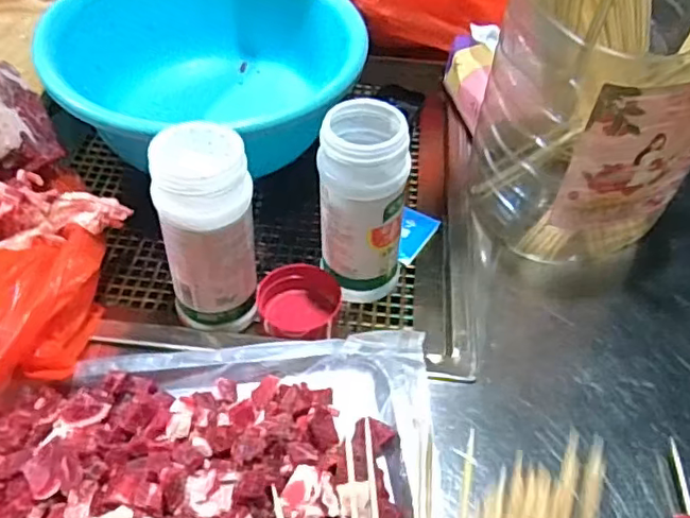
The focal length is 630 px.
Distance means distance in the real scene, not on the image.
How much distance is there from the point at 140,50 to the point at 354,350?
426 mm

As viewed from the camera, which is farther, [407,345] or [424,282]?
[424,282]

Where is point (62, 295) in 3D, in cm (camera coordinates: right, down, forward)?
(-19.1, 2.5, 42.5)

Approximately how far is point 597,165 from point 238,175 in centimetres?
24.4

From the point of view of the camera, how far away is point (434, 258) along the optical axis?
549 mm

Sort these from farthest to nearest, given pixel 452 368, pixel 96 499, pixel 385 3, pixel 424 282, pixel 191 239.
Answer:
pixel 385 3 → pixel 424 282 → pixel 452 368 → pixel 191 239 → pixel 96 499

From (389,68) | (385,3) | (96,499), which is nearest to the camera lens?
(96,499)

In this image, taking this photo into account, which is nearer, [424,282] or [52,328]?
[52,328]

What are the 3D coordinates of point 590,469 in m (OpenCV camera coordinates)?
(0.160, 0.137, 0.409)

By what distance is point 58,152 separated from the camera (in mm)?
534

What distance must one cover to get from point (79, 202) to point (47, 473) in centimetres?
21.9

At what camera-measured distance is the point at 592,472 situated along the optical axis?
40.8cm

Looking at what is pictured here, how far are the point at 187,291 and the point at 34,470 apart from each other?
0.15 m

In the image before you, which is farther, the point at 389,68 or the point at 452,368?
the point at 389,68

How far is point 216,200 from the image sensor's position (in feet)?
1.30

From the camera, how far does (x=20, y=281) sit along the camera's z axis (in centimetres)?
41.6

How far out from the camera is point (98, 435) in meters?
0.37

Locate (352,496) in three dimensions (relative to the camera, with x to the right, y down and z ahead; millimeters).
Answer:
(5, 136, 360)

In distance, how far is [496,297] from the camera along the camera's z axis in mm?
502

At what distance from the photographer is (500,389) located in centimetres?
44.8

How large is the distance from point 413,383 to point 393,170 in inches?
5.71

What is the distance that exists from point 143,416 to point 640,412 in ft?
1.10

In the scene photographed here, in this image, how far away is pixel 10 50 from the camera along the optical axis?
662 millimetres
